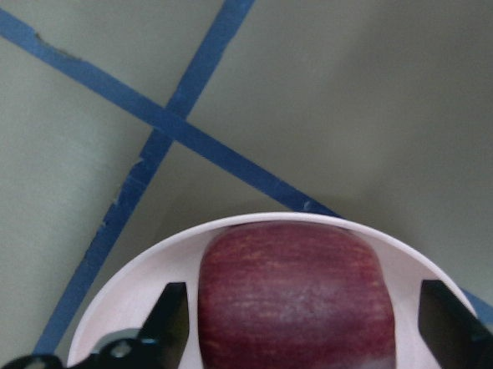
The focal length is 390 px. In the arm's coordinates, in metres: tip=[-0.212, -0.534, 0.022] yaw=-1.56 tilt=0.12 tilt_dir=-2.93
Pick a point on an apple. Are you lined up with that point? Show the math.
Apple: at (297, 314)
Spot straight below the gripper: (302, 293)
Gap right in the picture ≈ -0.005 m
Gap up in the picture ≈ 0.016 m (measured parallel to the ground, though from here the point appears below the landing spot)
Picture right, in the arm's axes = (cos(yaw), sin(yaw)) = (cos(-1.56), sin(-1.56)) = (0.011, -1.000)
Picture up, in the arm's axes = (-sin(yaw), cos(yaw)) = (1.000, 0.011)
Move = gap right × picture right + gap up × picture up = -0.005 × (0.011, -1.000) + 0.016 × (1.000, 0.011) = (0.016, 0.005) m
Goal = tip + move = (-0.212, -0.534) + (0.016, 0.005) = (-0.196, -0.529) m
Length of the move = √(0.016² + 0.005²) = 0.017 m
Lined up (within 0.02 m)? 0.017 < 0.02, so yes
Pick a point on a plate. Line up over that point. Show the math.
Plate: at (126, 293)
Spot straight below the gripper: (302, 293)
Gap right in the picture ≈ -0.076 m
Gap up in the picture ≈ -0.005 m
Picture right, in the arm's axes = (cos(yaw), sin(yaw)) = (cos(-1.56), sin(-1.56)) = (0.011, -1.000)
Picture up, in the arm's axes = (-sin(yaw), cos(yaw)) = (1.000, 0.011)
Move = gap right × picture right + gap up × picture up = -0.076 × (0.011, -1.000) + (-0.005) × (1.000, 0.011) = (-0.006, 0.076) m
Goal = tip + move = (-0.212, -0.534) + (-0.006, 0.076) = (-0.218, -0.458) m
Length of the move = √((-0.006)² + 0.076²) = 0.076 m
Lined up already (within 0.02 m)? 0.076 ≥ 0.02, so no
